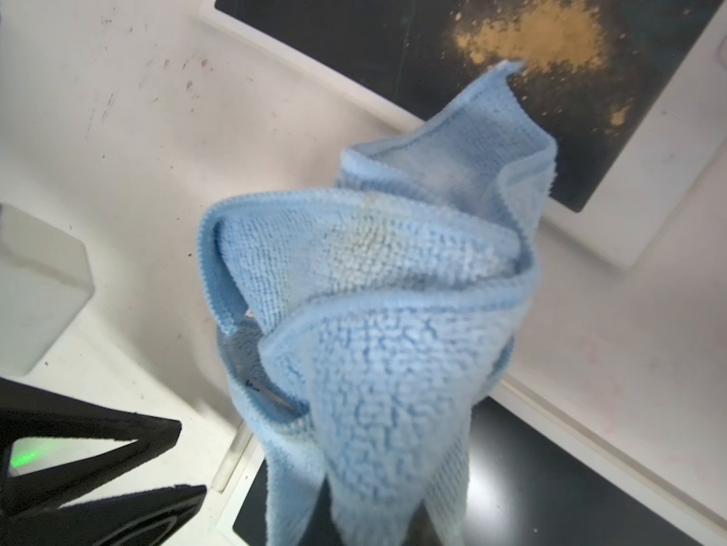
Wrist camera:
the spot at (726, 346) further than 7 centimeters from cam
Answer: yes
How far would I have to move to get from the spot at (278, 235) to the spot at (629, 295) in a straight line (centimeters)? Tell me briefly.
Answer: roughly 12.8 centimeters
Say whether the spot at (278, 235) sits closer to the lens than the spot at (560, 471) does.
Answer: yes
